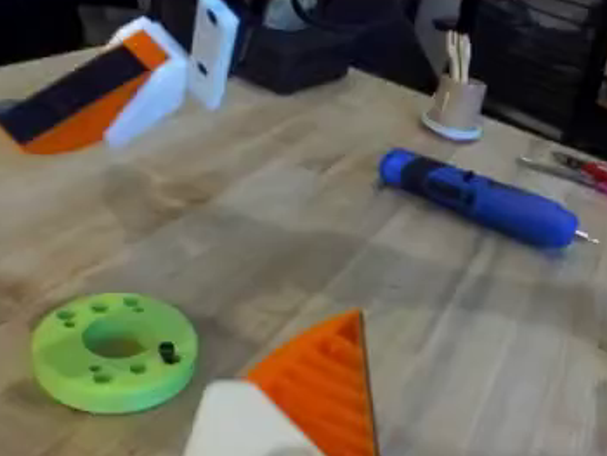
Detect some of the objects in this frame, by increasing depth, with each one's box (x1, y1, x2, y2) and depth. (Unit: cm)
1. green plastic ring: [31, 293, 198, 414]; 36.9 cm
2. blue electric screwdriver: [380, 149, 598, 250]; 59.9 cm

